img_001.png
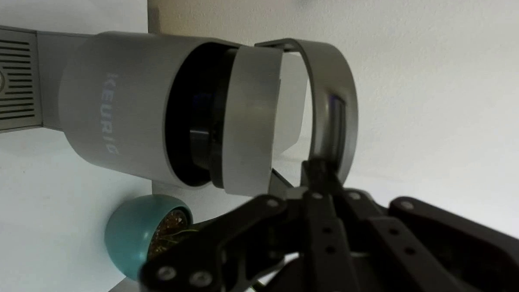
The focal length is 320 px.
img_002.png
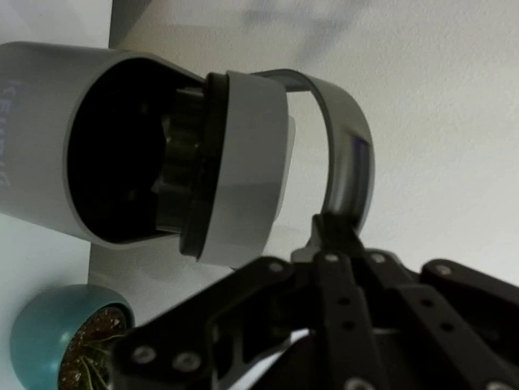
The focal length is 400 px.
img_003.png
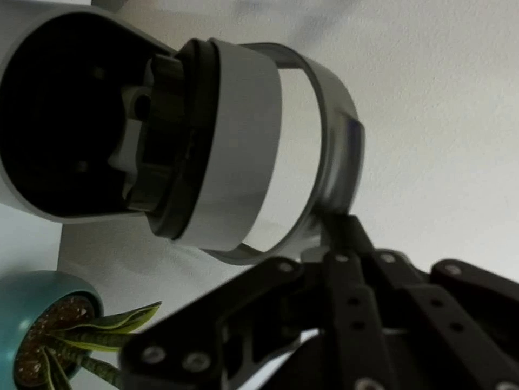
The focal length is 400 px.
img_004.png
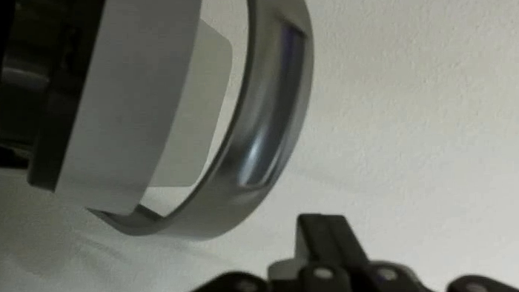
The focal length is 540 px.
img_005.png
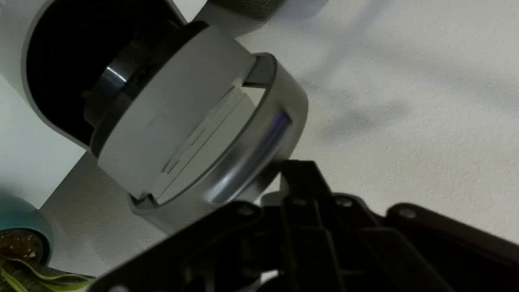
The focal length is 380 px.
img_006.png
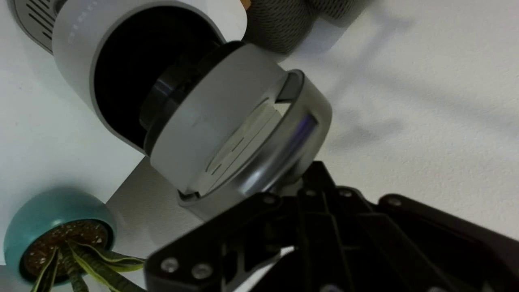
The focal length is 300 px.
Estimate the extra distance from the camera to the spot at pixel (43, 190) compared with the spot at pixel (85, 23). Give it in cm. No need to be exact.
30
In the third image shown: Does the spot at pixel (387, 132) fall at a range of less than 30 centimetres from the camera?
No.
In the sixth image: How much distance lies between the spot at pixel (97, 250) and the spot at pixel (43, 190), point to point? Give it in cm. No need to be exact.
15
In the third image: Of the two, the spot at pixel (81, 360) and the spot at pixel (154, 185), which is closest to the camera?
spot at pixel (154, 185)
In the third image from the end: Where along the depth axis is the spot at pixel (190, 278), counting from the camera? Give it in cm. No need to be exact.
73
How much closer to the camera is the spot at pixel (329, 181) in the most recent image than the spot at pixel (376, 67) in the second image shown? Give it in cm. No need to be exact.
52
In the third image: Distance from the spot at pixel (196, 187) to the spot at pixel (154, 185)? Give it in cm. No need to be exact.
2
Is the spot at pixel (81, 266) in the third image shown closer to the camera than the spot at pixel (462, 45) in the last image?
No.
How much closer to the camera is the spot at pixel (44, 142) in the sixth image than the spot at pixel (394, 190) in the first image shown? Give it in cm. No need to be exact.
24
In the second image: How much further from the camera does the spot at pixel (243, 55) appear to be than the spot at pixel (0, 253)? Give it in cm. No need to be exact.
27
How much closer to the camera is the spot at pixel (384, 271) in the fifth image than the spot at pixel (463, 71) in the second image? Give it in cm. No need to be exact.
53
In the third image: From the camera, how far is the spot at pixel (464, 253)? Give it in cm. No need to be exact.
61
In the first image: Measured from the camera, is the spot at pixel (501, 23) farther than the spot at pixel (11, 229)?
Yes.
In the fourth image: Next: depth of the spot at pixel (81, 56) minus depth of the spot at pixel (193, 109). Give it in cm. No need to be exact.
-23
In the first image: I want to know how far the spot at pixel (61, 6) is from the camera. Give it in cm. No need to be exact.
41
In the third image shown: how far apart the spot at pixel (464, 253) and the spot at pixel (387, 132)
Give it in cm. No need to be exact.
23
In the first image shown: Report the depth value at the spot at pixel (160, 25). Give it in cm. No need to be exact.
84
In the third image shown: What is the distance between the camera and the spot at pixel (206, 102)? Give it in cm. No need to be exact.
17
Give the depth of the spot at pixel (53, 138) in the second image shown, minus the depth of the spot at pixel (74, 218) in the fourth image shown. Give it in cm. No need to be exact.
-59
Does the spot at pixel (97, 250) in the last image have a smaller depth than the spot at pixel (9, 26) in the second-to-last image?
No.
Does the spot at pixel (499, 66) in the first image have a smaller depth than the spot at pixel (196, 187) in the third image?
No.
